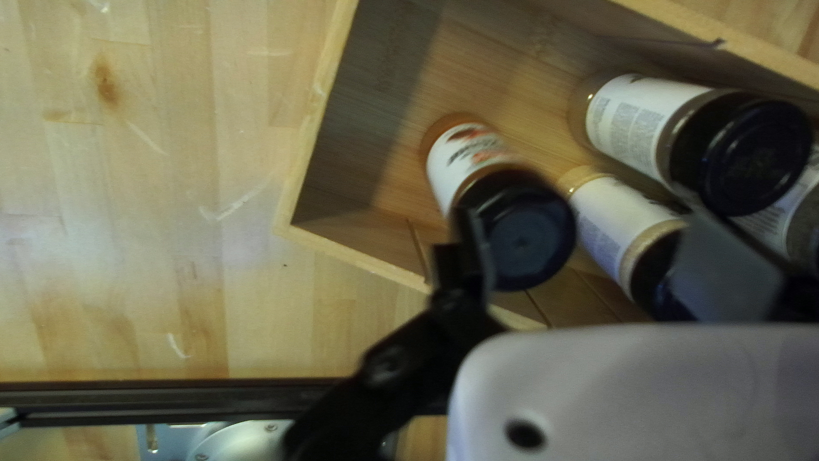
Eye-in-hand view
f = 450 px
### Starting from the centre of the picture, which direction leads toward the jar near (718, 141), left or right?
Right.

### If the jar gets towed away from the middle of the image, which side goes first, right or left?
Right.

### If the camera were level and pointing due south, would the glossy black lid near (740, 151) be toward the west or east?
West.

